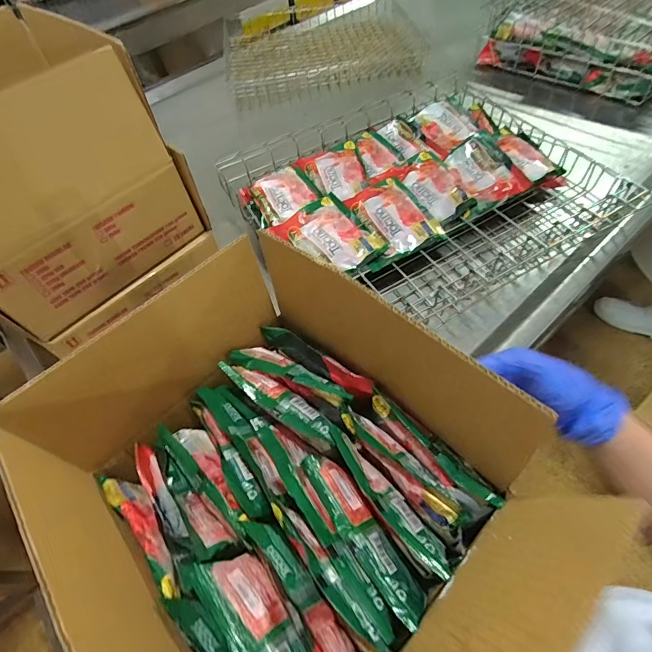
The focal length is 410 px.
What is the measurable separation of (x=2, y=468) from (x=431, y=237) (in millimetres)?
558

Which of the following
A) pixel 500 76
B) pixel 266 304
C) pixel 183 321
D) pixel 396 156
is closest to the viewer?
pixel 183 321

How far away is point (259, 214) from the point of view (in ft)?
2.194

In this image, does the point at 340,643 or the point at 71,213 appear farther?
the point at 71,213

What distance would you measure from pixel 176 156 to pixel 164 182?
1.36 inches

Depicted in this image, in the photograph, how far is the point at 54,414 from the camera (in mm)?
346

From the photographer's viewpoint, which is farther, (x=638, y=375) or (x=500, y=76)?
(x=638, y=375)

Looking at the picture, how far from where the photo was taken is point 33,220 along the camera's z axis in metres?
0.440

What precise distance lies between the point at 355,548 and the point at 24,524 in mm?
228

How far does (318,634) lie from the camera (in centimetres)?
29.3

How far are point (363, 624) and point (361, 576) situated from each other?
0.102 feet

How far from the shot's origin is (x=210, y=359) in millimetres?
436

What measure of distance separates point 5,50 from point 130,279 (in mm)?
365

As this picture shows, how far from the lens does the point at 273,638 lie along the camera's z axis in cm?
29.9

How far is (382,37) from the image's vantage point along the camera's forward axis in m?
1.131

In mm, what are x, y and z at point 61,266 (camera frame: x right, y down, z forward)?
(-303, -69, 476)

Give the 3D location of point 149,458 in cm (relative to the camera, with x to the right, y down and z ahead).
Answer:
(-17.2, 13.0, 40.4)

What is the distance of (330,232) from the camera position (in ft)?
2.034

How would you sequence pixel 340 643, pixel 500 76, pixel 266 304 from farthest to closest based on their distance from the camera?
pixel 500 76 > pixel 266 304 > pixel 340 643

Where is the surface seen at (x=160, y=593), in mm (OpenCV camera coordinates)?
(-130, 211, 327)

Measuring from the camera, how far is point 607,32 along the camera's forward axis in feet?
2.600

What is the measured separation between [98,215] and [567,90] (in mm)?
955

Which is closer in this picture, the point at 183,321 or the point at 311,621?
the point at 311,621
